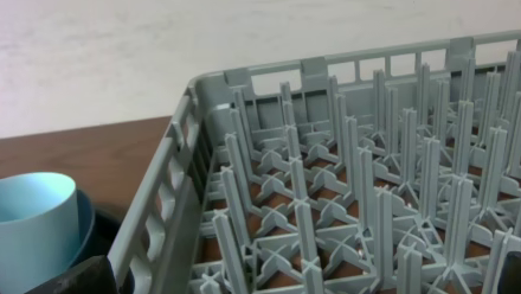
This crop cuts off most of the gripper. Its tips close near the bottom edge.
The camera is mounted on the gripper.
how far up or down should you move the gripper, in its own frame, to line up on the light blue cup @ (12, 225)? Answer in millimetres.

The up/down offset of the light blue cup @ (12, 225) from the tool axis, in the gripper frame, is 83mm down.

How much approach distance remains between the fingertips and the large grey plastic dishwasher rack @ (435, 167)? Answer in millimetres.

Approximately 211mm.

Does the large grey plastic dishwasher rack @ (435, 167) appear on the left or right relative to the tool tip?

Right, I think.

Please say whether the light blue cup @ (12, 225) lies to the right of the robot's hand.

No

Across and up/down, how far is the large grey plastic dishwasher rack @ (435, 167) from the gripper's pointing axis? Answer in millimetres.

It's 107mm right and 77mm down in the gripper's frame.

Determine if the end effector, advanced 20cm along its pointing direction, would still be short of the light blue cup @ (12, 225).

No

